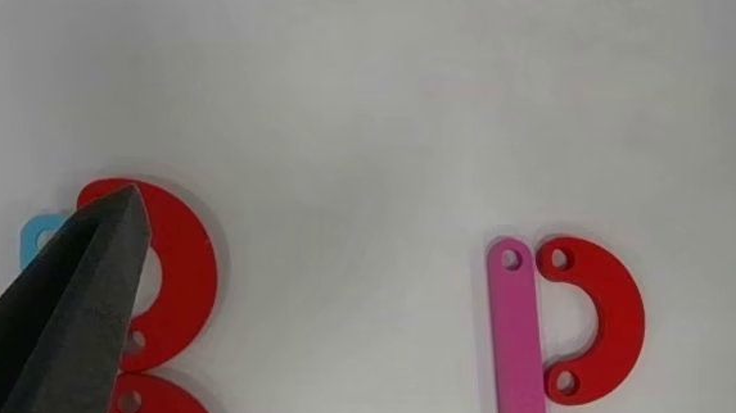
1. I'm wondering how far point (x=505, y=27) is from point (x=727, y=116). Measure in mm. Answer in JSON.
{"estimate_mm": 110}
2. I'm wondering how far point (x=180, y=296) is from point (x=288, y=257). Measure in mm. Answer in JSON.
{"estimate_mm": 44}
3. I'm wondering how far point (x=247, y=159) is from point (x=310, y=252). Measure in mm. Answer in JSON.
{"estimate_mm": 44}
